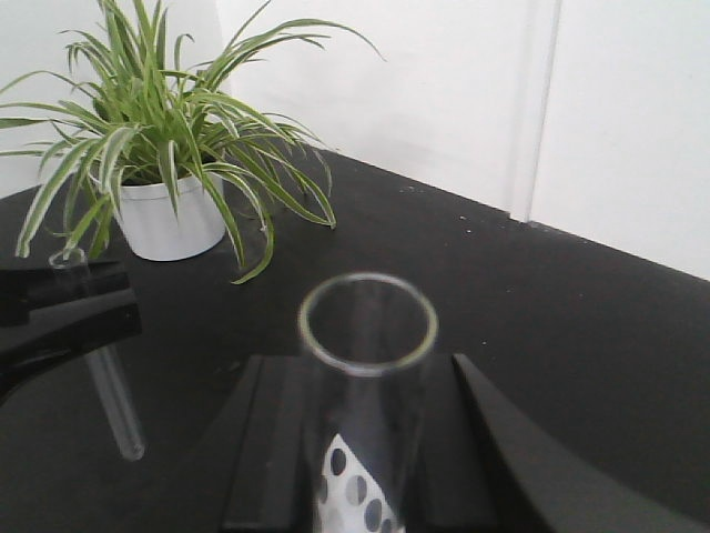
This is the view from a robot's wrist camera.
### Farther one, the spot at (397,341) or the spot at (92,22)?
the spot at (92,22)

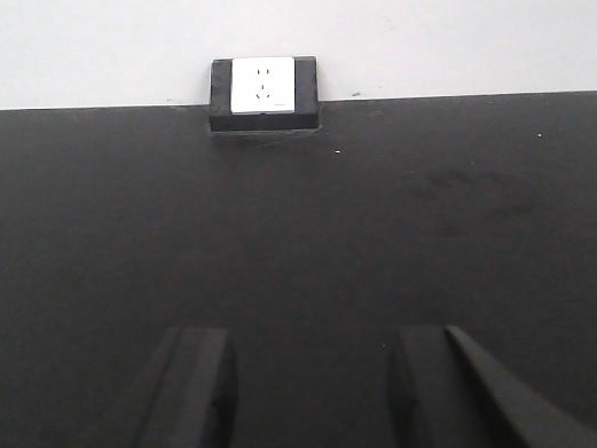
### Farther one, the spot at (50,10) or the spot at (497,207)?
the spot at (50,10)

